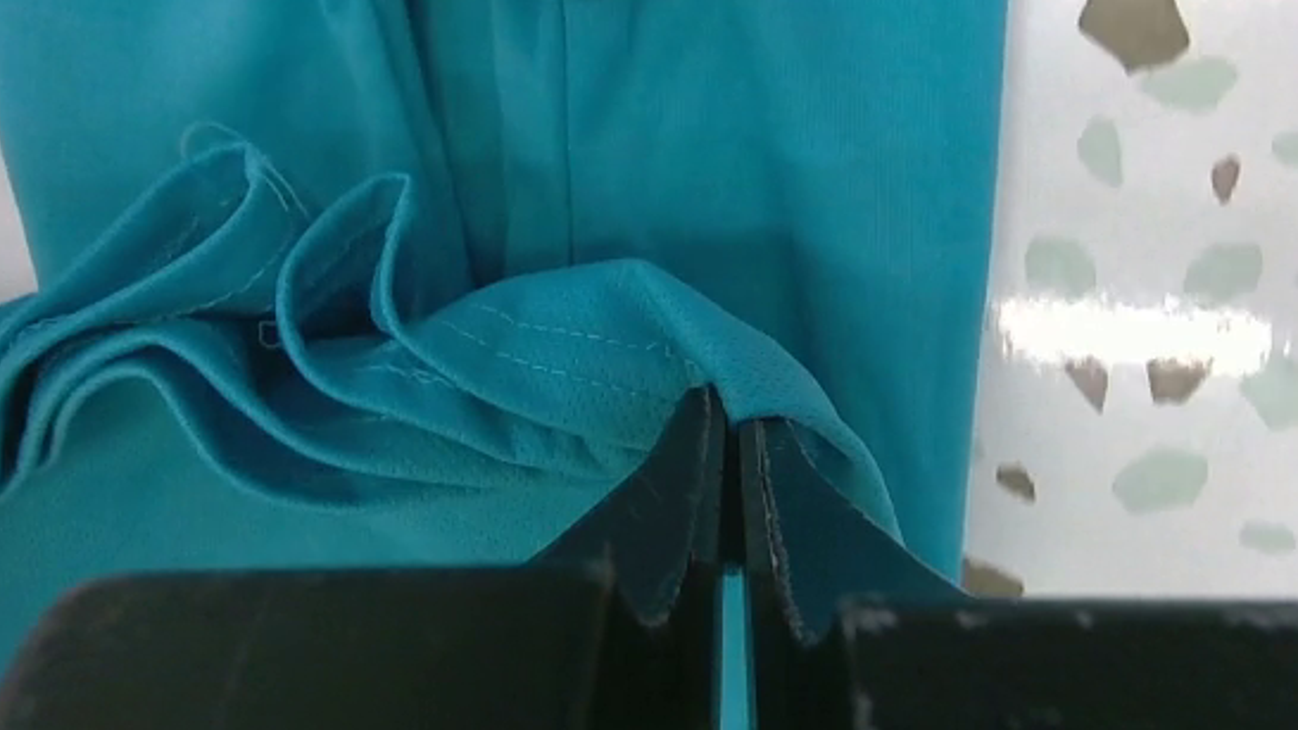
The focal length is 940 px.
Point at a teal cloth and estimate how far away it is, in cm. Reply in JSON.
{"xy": [481, 82], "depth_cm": 18.7}
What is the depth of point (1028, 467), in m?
0.205
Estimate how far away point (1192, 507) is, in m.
0.203
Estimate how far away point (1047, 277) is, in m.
0.192
